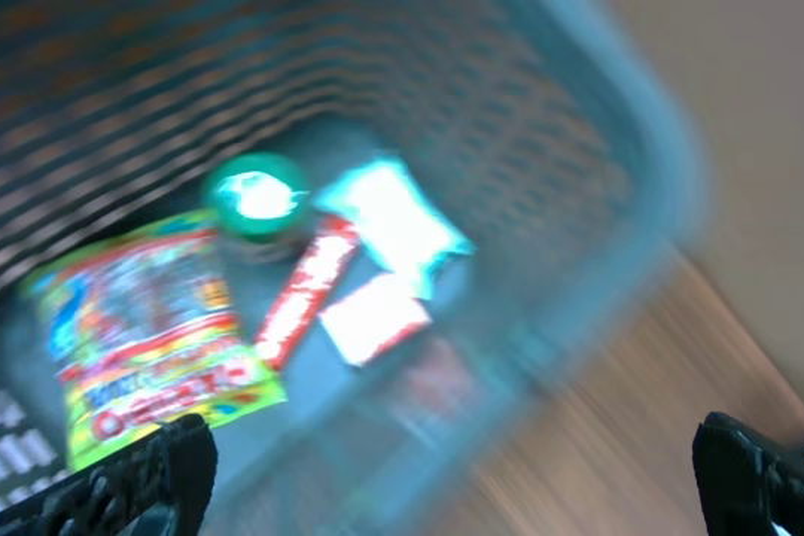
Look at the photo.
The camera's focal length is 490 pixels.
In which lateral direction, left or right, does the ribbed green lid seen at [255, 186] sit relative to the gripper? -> Left for the ribbed green lid seen at [255, 186].
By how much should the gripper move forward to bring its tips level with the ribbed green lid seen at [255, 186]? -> 265 millimeters ahead.
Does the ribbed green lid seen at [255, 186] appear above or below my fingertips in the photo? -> The ribbed green lid seen at [255, 186] appears above the fingertips in the photo.
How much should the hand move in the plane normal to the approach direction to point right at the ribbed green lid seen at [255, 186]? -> Move 145 millimeters to the left and 27 millimeters down.
